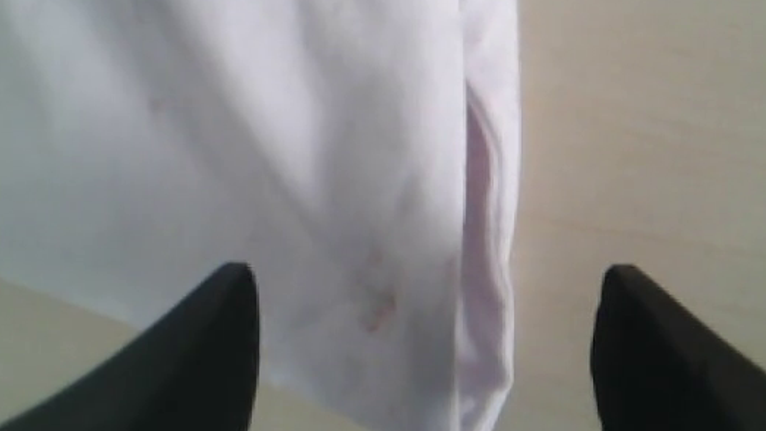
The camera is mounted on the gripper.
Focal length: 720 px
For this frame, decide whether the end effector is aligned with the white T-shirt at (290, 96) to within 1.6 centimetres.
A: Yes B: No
B
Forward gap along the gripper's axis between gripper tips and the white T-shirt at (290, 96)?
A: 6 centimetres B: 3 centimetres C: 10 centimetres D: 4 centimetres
D
